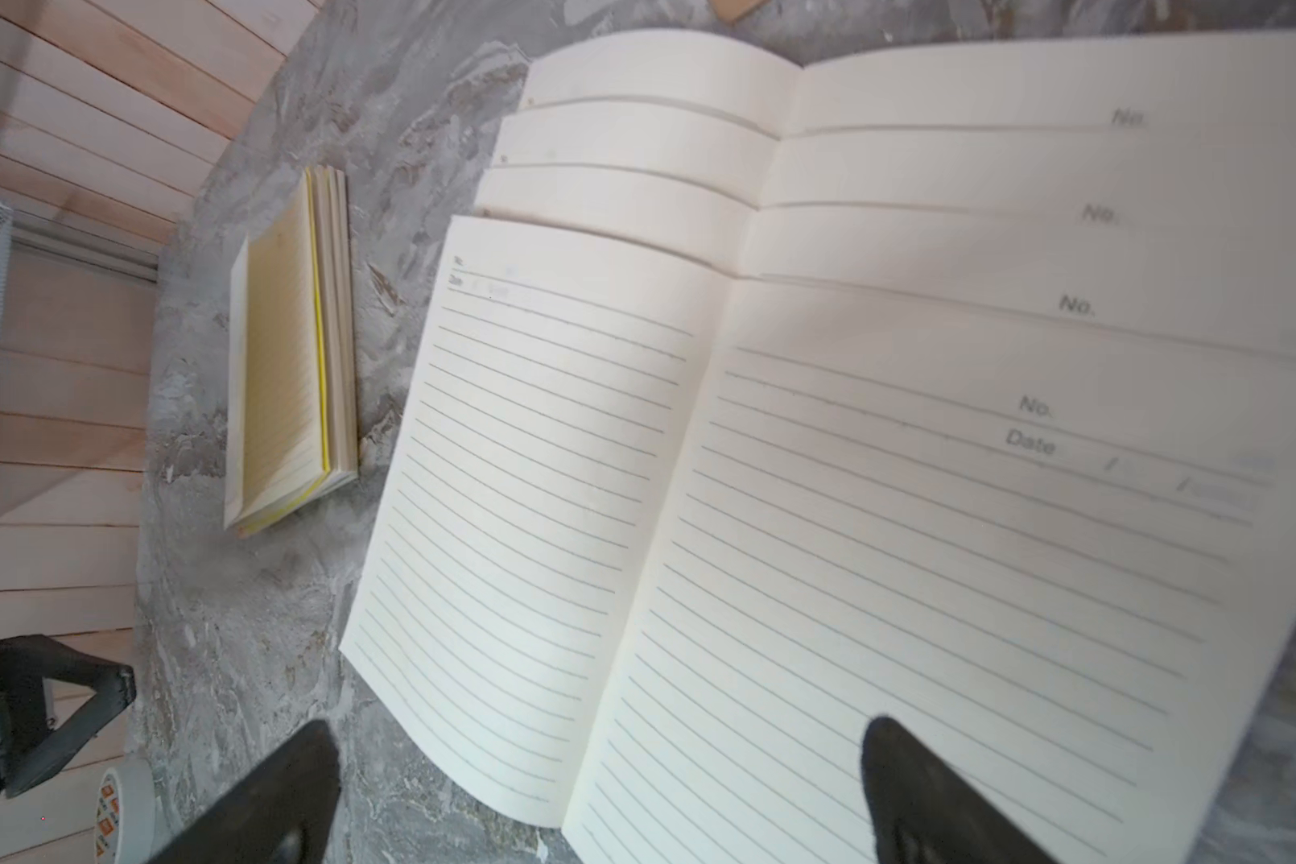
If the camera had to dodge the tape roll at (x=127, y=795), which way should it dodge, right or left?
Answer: Right.
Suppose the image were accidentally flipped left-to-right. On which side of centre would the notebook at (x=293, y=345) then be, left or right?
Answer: Right.
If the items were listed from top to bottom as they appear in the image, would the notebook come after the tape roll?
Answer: No.
